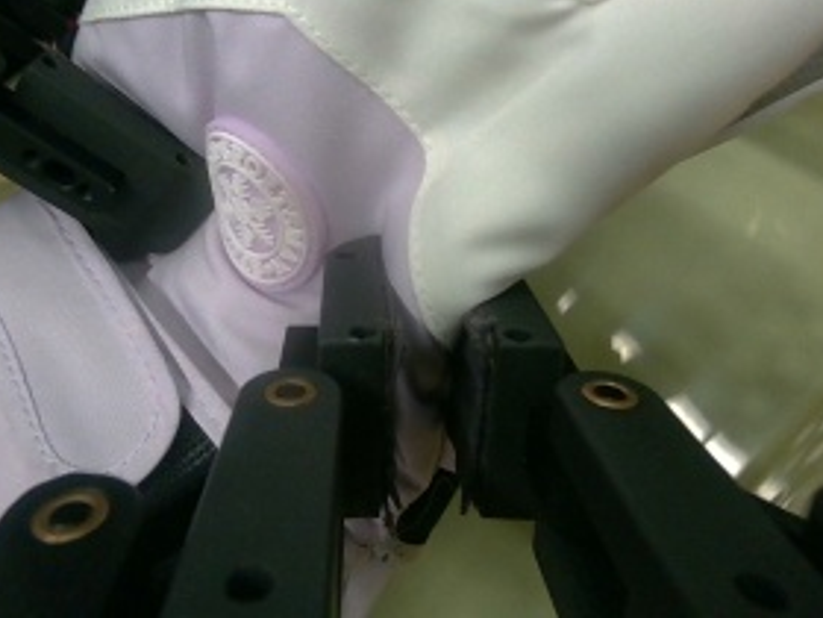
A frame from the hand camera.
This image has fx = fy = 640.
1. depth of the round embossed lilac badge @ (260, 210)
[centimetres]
9.2 cm
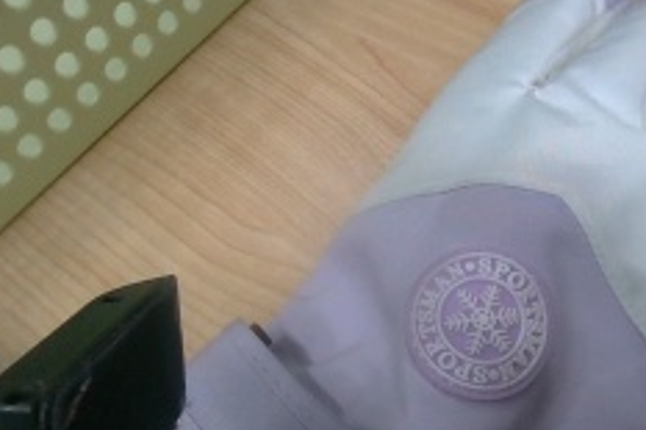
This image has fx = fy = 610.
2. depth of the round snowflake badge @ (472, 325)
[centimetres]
11.9 cm
